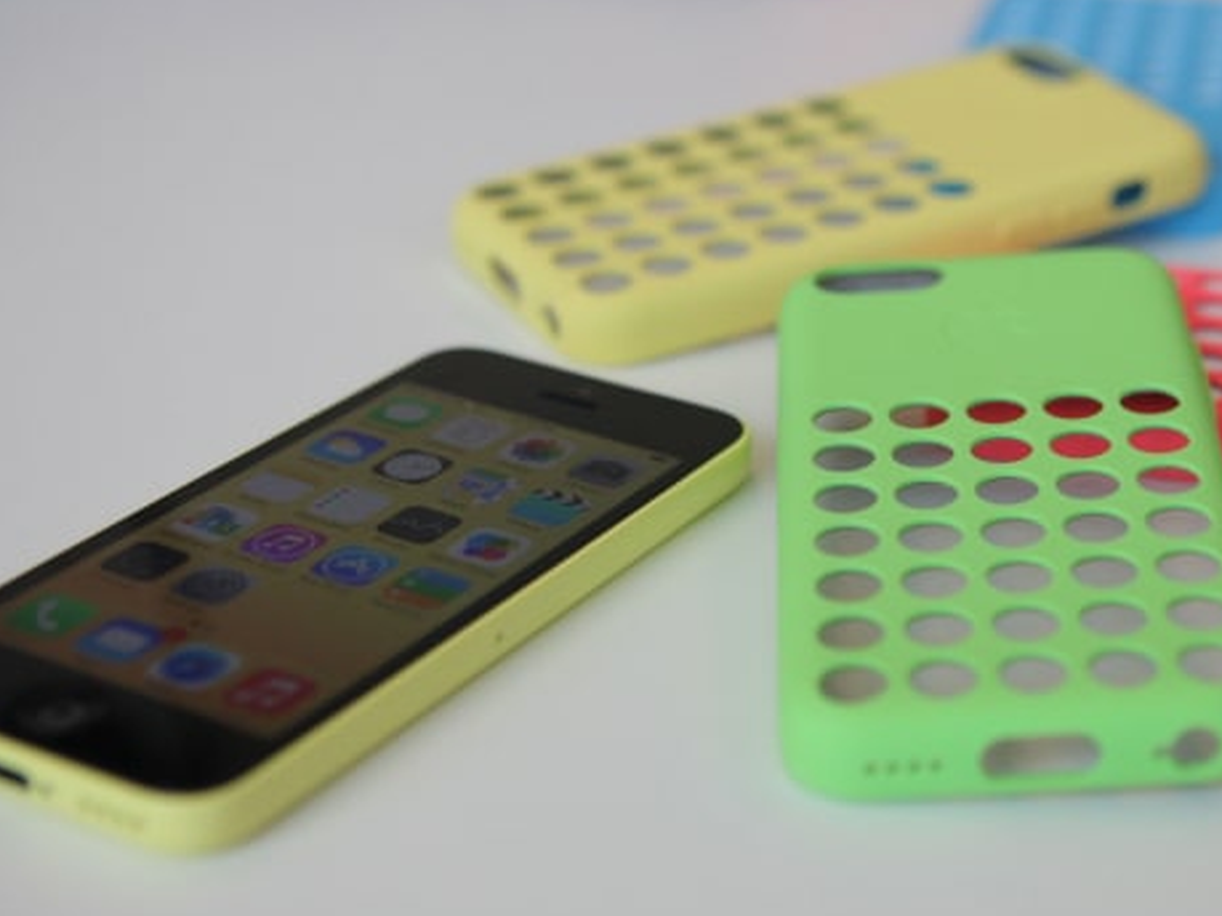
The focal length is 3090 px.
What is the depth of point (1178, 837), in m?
0.41
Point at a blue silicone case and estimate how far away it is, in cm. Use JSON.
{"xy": [1159, 67], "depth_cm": 60.4}
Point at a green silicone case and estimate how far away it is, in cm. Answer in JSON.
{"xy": [1010, 536], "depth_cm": 44.2}
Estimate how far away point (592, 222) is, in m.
0.52
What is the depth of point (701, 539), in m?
0.46
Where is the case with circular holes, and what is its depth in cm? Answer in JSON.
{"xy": [821, 198], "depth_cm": 52.8}
